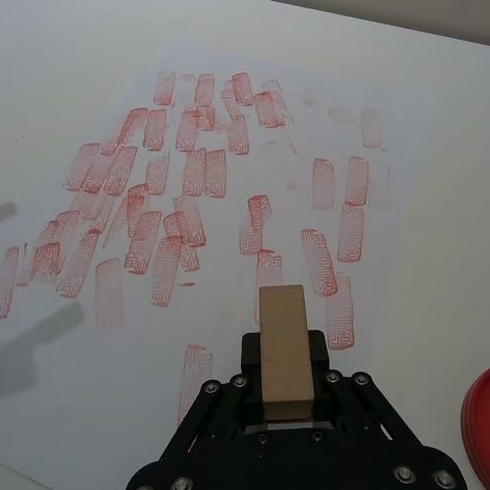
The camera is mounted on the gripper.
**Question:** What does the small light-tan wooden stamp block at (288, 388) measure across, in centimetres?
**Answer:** 1.8 cm

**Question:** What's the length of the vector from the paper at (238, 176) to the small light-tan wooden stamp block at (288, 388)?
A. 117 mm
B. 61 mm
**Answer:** A.

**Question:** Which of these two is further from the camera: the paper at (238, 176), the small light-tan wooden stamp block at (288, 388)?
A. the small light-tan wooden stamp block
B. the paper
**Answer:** B.

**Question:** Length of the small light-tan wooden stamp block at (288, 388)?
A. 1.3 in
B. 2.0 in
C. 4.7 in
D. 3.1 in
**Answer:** B.

